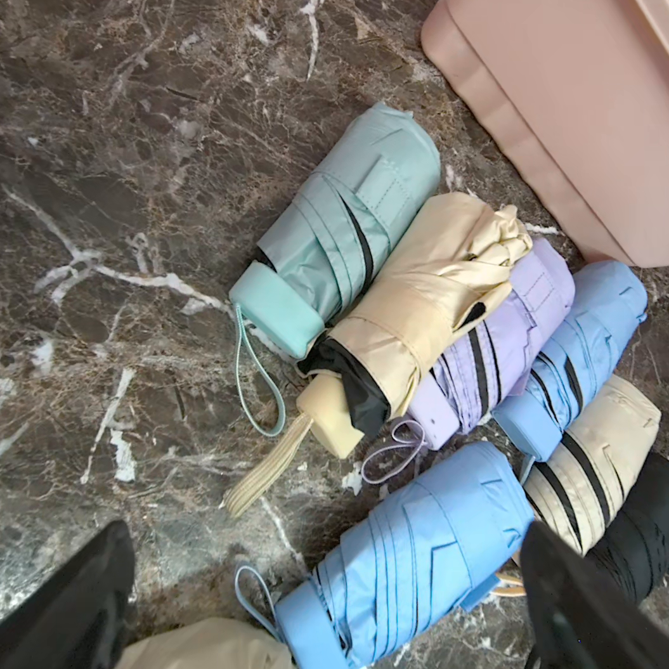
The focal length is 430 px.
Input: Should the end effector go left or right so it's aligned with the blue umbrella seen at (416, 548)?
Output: right
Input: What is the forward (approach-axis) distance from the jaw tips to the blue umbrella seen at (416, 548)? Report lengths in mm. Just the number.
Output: 94
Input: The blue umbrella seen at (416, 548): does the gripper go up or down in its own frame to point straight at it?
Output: down
